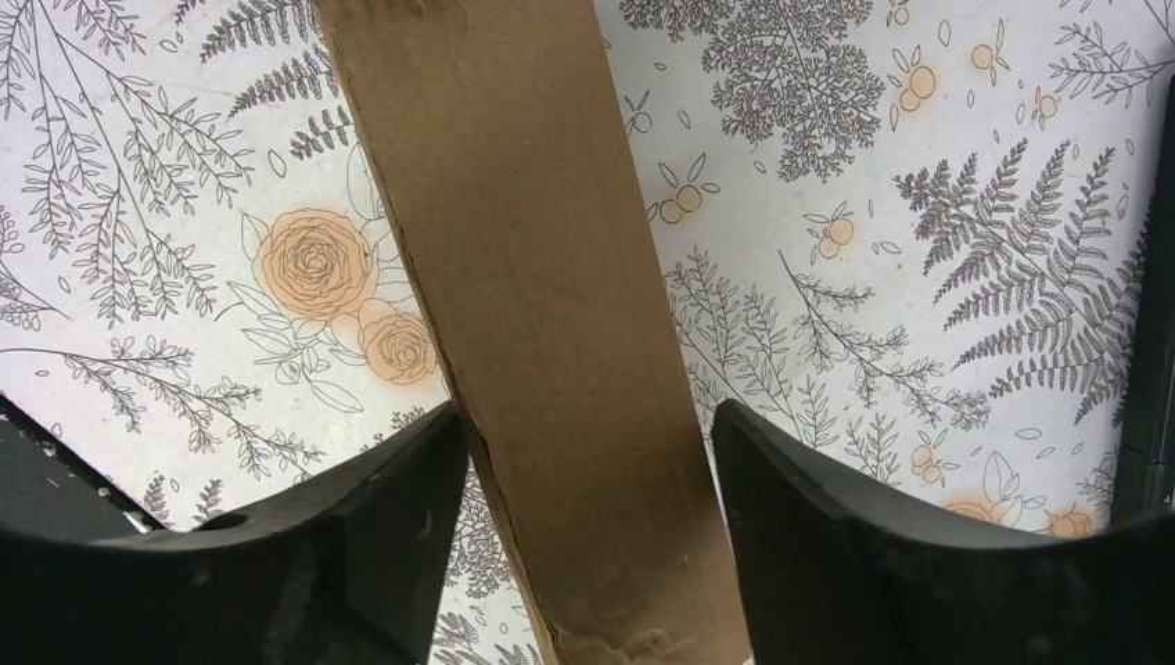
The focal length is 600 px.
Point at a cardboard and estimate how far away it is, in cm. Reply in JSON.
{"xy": [475, 75], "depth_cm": 11.0}
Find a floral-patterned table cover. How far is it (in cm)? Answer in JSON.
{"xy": [895, 151], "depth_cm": 22.2}
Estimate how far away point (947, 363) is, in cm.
24.5
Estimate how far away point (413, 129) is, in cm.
10.9
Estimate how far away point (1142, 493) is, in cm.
25.0
